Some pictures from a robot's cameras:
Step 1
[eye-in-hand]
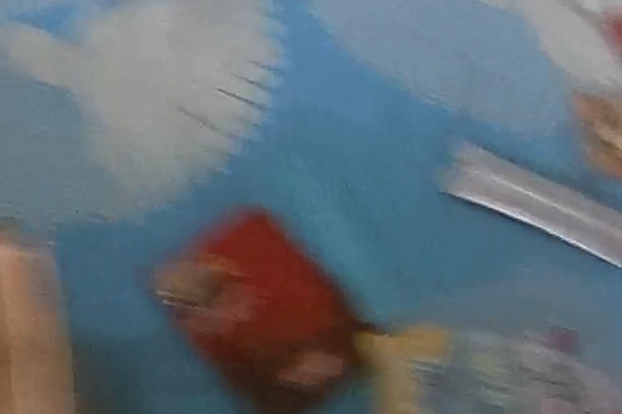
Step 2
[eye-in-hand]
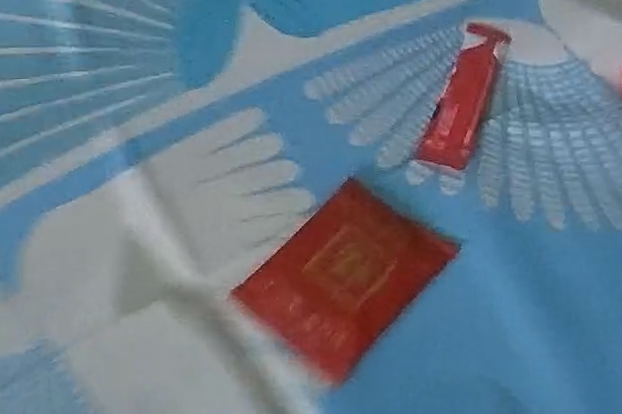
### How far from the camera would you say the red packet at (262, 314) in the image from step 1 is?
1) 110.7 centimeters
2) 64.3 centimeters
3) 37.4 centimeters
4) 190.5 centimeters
3

